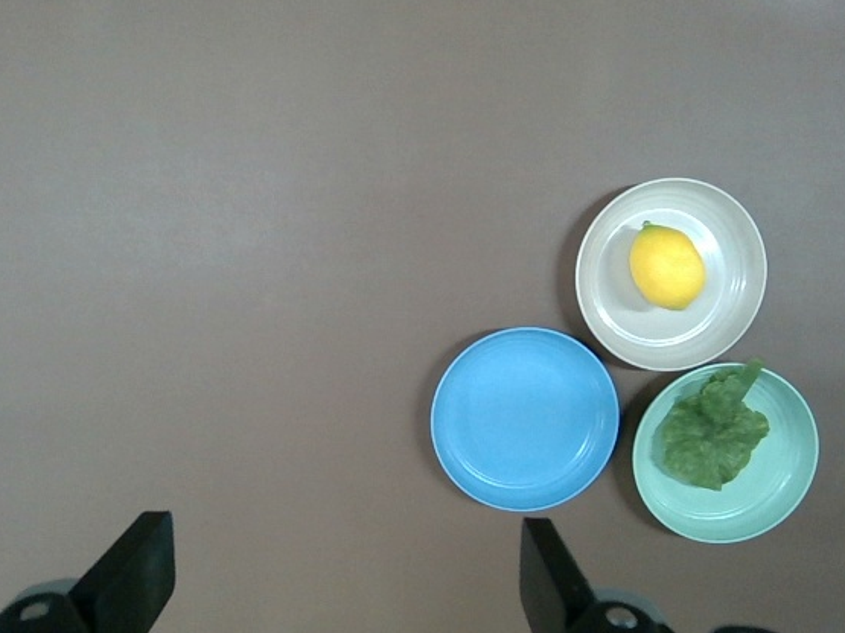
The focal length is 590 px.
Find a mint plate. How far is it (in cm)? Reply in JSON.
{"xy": [792, 481], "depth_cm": 64.0}
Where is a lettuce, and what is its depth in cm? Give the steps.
Pixel: (714, 428)
Edge pixels: (689, 395), (751, 457)
Apparent span = sqrt((751 - 689)^2 + (457 - 395)^2) = 88 px
Actual span: about 9.2 cm
Distance = focal length * actual span / apparent span = 590 * 9.2 / 88 = 61.7 cm
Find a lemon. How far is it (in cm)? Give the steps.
Pixel: (669, 267)
Edge pixels: (630, 258), (705, 277)
Apparent span = sqrt((705 - 630)^2 + (277 - 258)^2) = 77 px
Actual span: about 7.2 cm
Distance = focal length * actual span / apparent span = 590 * 7.2 / 77 = 55.2 cm
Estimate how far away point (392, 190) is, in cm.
61.8
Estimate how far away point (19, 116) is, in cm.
61.0
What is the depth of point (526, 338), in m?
0.621
